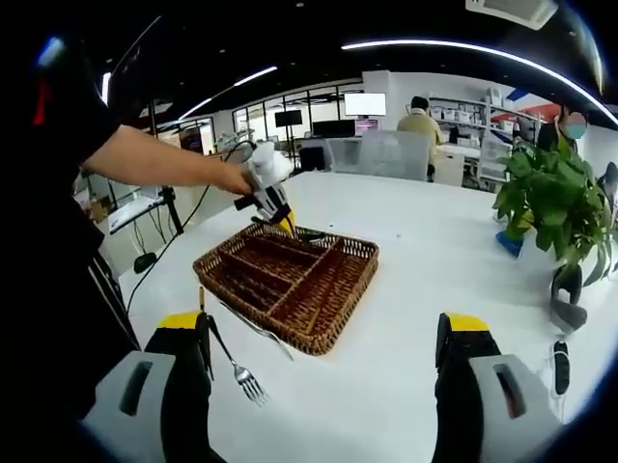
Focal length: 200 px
**If I'm looking through this camera, how far away is the spot at (439, 159)? Report lengths in centimeters.**
224cm.

**For the log: distance between the spot at (439, 159) and the spot at (203, 366)? Report lengths in centimeters.**
287cm.

**Estimate how far from the lens the spot at (348, 95) is. Report lengths in centimeters.**
268cm.

